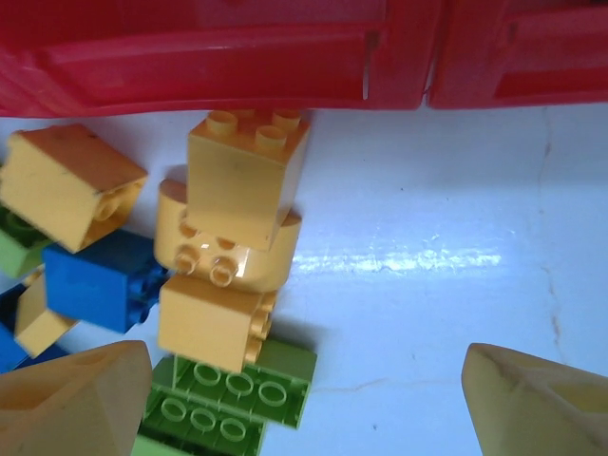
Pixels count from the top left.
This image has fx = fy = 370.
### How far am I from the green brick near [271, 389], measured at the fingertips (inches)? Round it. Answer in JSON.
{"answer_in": 4}

